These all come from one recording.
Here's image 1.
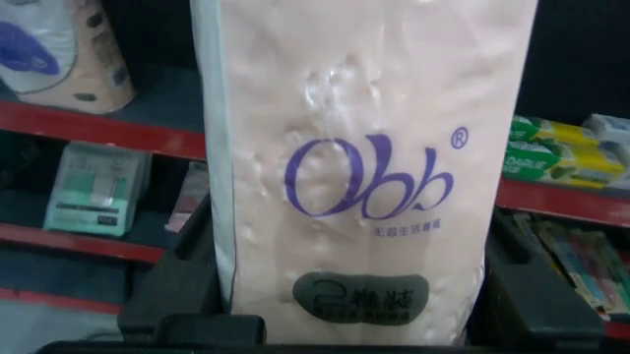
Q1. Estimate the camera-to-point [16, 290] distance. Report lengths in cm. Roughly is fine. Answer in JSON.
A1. {"value_cm": 102}

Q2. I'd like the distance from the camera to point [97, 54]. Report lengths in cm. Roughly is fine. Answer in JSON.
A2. {"value_cm": 39}

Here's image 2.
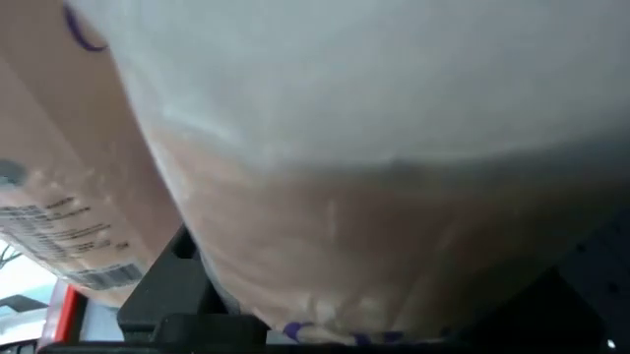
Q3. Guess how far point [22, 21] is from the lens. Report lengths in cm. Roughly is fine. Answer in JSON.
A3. {"value_cm": 8}

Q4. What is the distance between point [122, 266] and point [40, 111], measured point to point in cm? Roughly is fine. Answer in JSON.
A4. {"value_cm": 8}

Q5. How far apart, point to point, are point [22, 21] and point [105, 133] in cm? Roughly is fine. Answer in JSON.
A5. {"value_cm": 4}

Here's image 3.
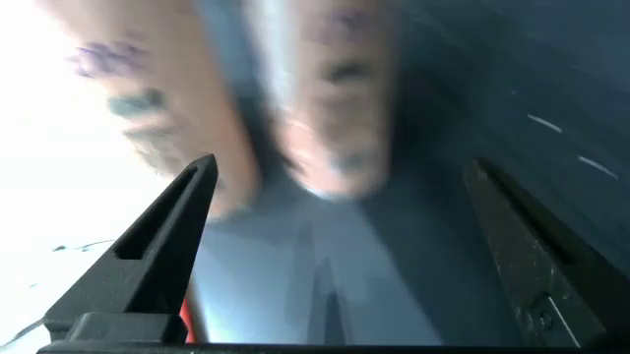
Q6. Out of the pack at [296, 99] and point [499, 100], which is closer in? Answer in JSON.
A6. {"value": "pack at [296, 99]"}

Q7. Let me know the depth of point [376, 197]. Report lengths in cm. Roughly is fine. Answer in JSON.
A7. {"value_cm": 27}

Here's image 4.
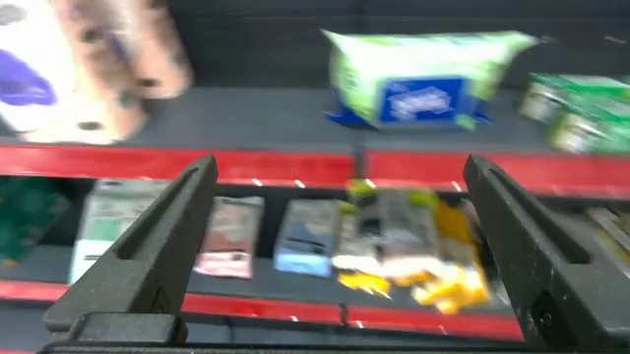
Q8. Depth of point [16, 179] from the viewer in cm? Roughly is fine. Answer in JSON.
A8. {"value_cm": 74}

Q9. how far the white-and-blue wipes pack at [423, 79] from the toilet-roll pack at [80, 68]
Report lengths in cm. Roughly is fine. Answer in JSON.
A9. {"value_cm": 35}

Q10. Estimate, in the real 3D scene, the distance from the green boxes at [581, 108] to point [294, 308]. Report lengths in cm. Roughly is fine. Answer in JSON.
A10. {"value_cm": 59}

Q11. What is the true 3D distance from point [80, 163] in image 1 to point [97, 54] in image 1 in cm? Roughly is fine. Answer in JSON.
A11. {"value_cm": 49}

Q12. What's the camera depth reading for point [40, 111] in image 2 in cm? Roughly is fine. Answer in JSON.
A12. {"value_cm": 9}

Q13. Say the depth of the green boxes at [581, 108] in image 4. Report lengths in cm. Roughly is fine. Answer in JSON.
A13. {"value_cm": 34}

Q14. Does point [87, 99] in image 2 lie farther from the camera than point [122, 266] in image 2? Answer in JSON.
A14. {"value": false}

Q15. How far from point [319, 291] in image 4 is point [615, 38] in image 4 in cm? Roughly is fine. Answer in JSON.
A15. {"value_cm": 69}

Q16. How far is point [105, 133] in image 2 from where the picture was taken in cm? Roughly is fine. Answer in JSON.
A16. {"value_cm": 11}

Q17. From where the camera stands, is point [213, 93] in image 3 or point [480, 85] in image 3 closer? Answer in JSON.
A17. {"value": "point [213, 93] in image 3"}

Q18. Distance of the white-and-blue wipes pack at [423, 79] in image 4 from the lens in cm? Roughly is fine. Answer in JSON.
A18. {"value_cm": 34}

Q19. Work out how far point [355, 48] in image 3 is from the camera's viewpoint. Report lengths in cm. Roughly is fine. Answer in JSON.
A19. {"value_cm": 17}

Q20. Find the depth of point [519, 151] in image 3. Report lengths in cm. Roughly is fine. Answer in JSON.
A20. {"value_cm": 27}

